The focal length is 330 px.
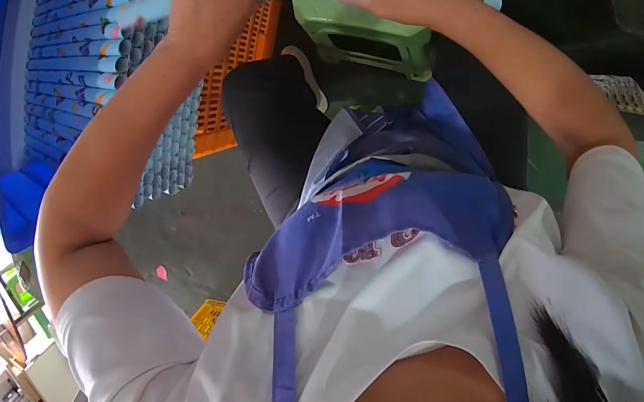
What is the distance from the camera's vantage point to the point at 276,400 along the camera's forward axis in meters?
0.169

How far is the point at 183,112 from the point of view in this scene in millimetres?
635

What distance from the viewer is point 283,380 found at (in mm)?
178

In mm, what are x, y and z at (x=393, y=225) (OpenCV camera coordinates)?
(46, 15, 207)

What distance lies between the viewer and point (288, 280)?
238 millimetres

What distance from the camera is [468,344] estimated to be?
0.171 meters

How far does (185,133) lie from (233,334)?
1.864 feet

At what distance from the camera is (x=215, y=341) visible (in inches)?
7.96

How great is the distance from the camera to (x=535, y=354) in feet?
0.487

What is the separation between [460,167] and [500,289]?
0.250m

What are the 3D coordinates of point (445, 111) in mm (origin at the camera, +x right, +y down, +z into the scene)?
(196, -145, 486)

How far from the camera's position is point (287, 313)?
0.710ft

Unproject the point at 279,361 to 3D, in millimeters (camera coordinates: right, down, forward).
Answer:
(-27, 102, 191)

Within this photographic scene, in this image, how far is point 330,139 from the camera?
0.560 meters

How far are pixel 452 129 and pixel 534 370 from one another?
0.394 m

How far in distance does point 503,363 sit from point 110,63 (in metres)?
0.623
